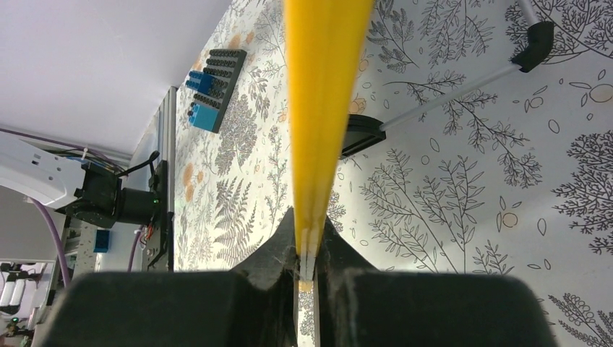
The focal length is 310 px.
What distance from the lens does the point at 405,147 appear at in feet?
0.721

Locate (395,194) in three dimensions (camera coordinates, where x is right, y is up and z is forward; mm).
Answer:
(60, -12, 217)

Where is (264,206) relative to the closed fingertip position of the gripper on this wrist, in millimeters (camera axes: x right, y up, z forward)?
(-46, -13, 182)

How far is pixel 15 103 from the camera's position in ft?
2.187

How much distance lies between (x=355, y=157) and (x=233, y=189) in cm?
19.5

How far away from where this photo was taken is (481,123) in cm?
18.4

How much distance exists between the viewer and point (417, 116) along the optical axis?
0.217 metres

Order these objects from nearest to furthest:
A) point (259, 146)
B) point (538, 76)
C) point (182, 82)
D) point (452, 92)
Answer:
point (538, 76), point (452, 92), point (259, 146), point (182, 82)

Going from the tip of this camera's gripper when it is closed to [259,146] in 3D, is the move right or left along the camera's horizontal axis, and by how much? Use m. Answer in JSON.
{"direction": "left", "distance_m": 0.058}

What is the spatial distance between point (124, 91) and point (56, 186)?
1.150 ft

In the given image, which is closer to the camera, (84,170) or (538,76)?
(538,76)

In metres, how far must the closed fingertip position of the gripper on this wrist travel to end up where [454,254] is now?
0.094

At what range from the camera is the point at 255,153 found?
371 mm

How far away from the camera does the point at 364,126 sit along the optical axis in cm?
23.6

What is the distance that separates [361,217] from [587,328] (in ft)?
0.439

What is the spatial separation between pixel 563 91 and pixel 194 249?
430 millimetres

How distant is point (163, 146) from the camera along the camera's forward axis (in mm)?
657

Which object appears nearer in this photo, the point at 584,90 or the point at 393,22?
the point at 584,90

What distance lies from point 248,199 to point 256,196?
18 mm

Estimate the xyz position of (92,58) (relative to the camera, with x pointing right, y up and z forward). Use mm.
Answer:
(-439, 240, 627)

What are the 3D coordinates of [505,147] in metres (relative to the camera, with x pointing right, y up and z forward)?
(0.108, 0.017, 0.171)

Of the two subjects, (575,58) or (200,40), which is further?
(200,40)

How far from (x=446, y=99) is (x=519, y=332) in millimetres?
188

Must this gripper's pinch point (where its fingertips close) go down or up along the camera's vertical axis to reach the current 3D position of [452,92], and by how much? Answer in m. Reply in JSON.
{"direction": "up", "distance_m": 0.071}

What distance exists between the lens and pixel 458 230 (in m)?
0.181

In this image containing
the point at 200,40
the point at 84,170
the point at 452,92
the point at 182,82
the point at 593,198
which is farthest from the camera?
the point at 182,82

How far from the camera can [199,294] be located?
0.033 m
